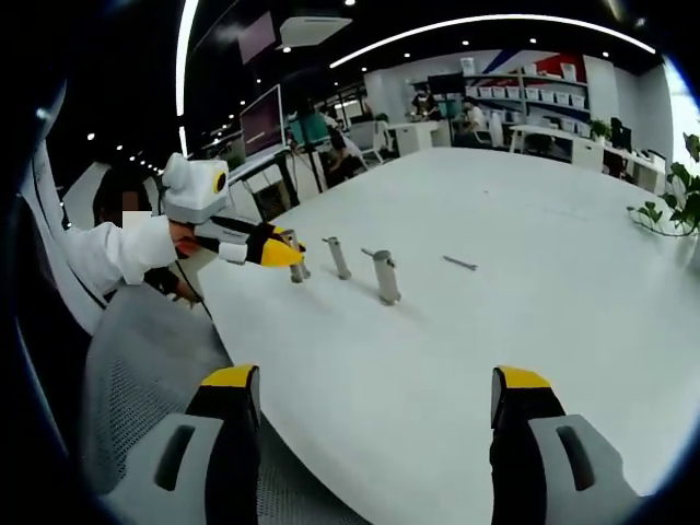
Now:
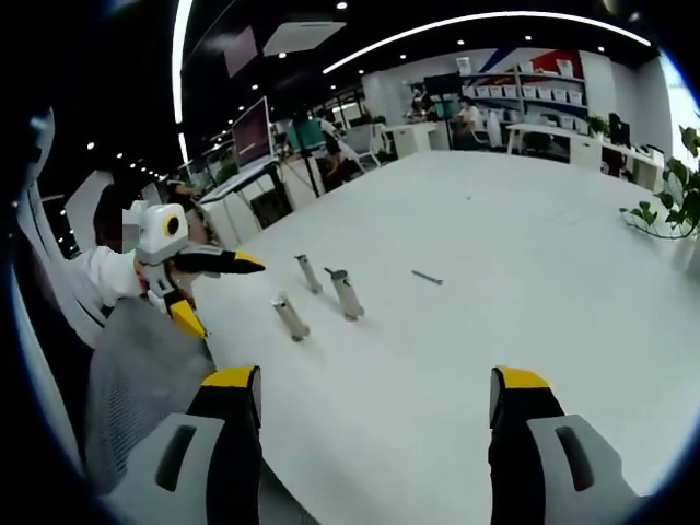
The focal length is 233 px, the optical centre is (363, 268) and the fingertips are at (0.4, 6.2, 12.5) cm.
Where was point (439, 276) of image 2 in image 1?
[471, 261]
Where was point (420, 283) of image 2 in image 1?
[454, 268]
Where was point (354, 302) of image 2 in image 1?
[393, 286]
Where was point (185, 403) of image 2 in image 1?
[186, 399]
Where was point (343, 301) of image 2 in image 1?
[382, 284]
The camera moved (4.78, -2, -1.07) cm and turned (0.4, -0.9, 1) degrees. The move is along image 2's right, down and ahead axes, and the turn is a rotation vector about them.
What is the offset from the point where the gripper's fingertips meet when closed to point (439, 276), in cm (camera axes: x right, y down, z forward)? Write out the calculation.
In image 1: (471, 261)
Lens distortion: too large to triangulate
Estimated depth ≈ 30.7 cm
Right of the camera ≈ 10.3 cm
Down from the camera ≈ 1.1 cm
Offset = (right, down, depth) − fingertips = (10.3, 1.1, 30.7) − (0.4, 6.2, 12.5) = (9.9, -5.1, 18.2) cm
Between the fingers? no
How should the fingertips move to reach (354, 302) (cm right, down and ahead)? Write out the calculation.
In image 1: (393, 286)
Lens distortion: small
Without the rotation = (393, 286) rotated by (-0.4, 0.9, -1) degrees = (397, 287)
Shift in x = 397 − 354 = 43 px
Pixels from centre = 397 − 363 = 34 px
Depth = (focal length × move right − pixels from centre × move ahead) ÷ shift = (233 × 4.78 − 34 × (-1.07)) ÷ 43 = (1113.74 − (-36.38)) ÷ 43 = 1150.12 ÷ 43 = 26.7 cm
Right of the camera = (x − centre x) × depth ÷ focal length = (354 − 363) × 26.7 ÷ 233 = -1.0 cm
Down from the camera = (y − centre y) × depth ÷ focal length = (302 − 268) × 26.7 ÷ 233 = 3.9 cm
Offset = (right, down, depth) − fingertips = (-1.0, 3.9, 26.7) − (0.4, 6.2, 12.5) = (-1.4, -2.3, 14.2) cm
Between the fingers? no
